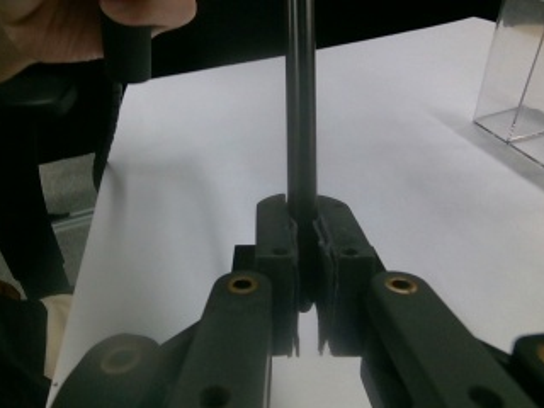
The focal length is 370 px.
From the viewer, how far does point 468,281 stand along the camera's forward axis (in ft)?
0.651

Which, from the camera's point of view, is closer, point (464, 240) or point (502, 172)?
point (464, 240)

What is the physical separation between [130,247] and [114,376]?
21.2 centimetres

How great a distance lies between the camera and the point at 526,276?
197 mm

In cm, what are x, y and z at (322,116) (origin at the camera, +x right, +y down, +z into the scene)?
(4.8, -8.4, 35.5)

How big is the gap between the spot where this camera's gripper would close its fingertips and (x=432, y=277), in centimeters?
12.6

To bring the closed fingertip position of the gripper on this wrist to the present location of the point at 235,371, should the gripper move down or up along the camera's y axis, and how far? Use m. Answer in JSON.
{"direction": "down", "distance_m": 0.016}

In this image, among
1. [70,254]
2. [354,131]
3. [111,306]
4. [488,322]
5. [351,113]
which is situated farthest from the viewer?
[70,254]

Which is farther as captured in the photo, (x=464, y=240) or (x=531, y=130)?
(x=531, y=130)

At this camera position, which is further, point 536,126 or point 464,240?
point 536,126

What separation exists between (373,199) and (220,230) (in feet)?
0.352

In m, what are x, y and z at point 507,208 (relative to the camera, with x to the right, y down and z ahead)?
(0.149, 0.003, 0.236)

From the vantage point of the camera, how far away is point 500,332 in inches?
6.90

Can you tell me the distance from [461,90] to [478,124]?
0.069m

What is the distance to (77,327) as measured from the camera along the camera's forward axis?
20.5 centimetres

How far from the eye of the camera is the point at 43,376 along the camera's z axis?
245 millimetres

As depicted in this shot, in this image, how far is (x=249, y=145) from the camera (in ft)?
1.085

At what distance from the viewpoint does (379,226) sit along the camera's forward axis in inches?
9.28

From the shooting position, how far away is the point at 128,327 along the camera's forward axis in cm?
20.1

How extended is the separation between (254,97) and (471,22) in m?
0.333

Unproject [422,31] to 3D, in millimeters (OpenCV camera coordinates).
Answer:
(204, -235, 502)

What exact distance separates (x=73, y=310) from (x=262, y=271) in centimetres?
18.6

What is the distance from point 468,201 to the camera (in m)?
0.244

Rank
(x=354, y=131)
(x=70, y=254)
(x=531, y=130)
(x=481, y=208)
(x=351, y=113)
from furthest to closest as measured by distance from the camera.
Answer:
1. (x=70, y=254)
2. (x=351, y=113)
3. (x=354, y=131)
4. (x=531, y=130)
5. (x=481, y=208)

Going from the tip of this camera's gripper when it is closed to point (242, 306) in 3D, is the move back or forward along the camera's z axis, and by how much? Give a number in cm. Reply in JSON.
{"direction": "back", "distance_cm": 4.9}

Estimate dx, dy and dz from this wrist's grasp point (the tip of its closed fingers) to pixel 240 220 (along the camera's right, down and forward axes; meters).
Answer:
(-0.029, 0.005, 0.144)

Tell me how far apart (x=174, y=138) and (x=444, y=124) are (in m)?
0.247
